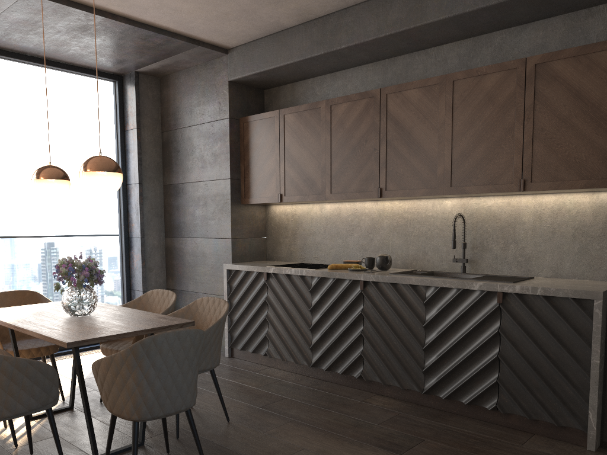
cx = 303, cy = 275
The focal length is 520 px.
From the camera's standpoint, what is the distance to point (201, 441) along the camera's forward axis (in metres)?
3.27

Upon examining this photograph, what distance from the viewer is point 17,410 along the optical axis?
261 centimetres

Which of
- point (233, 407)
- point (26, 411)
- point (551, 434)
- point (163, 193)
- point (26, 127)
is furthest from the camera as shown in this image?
point (163, 193)

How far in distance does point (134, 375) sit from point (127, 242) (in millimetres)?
3814

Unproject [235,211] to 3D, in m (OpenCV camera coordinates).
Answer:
(-0.69, -0.65, 5.33)

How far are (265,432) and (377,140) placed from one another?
2412mm

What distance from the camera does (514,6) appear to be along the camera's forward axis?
11.2 feet

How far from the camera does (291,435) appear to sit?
3.36m

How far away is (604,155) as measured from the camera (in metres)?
3.15

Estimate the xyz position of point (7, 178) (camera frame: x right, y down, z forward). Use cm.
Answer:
(-287, -95, 507)

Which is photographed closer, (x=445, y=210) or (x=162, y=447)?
(x=162, y=447)

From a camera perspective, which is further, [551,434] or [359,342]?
[359,342]

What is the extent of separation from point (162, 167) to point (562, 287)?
14.7 feet

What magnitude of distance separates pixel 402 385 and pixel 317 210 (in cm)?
199

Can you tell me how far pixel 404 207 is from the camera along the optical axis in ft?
14.7

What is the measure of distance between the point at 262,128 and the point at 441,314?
2593 mm

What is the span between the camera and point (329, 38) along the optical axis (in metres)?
4.29

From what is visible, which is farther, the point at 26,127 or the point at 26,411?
the point at 26,127

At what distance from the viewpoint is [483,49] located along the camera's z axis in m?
3.94

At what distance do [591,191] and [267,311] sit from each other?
282cm

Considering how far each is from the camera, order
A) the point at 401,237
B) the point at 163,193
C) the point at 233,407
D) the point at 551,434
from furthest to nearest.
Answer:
the point at 163,193 → the point at 401,237 → the point at 233,407 → the point at 551,434

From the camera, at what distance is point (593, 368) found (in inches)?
120

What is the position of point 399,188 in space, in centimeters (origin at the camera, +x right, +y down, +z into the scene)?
(75, -68, 412)
